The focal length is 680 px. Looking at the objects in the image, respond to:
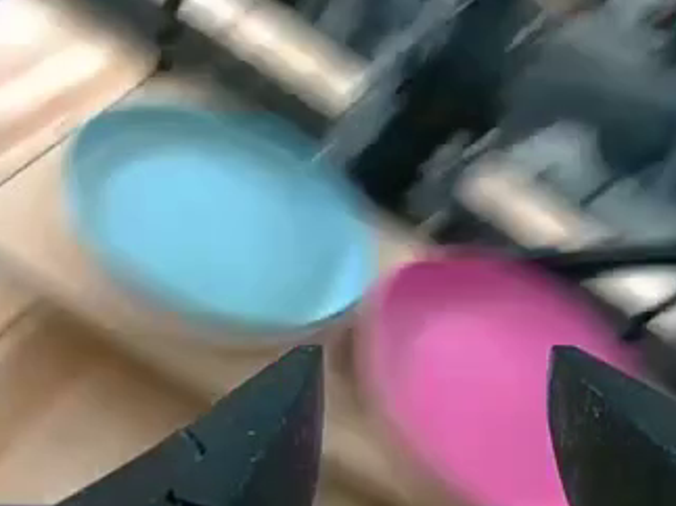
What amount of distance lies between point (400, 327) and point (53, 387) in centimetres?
18.9

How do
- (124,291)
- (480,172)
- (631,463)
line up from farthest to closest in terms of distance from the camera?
(480,172) → (124,291) → (631,463)

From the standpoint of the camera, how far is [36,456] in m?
0.337

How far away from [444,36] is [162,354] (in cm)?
31.7

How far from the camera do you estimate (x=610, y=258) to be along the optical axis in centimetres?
54.6

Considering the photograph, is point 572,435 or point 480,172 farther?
point 480,172

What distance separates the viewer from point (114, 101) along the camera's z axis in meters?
0.533

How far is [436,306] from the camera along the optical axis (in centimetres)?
41.8

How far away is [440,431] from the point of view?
35.5cm

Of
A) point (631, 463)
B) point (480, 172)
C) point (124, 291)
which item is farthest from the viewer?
point (480, 172)

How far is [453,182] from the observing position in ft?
2.103

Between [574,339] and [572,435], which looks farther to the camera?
[574,339]

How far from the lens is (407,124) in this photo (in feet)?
1.832

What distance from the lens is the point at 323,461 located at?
36.8 cm

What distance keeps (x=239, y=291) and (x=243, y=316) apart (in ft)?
0.138

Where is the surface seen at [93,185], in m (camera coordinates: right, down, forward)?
(-0.131, -0.037, 0.375)

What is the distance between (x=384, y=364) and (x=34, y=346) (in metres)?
0.188

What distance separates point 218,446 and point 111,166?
0.350 metres

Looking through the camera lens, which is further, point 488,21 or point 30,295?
point 488,21

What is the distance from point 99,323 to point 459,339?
0.205 metres

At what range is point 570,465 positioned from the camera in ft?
0.303

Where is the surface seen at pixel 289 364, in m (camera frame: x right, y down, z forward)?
(-0.007, 0.016, 0.095)

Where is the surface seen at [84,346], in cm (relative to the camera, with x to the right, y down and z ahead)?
(-14.1, 5.2, 38.8)
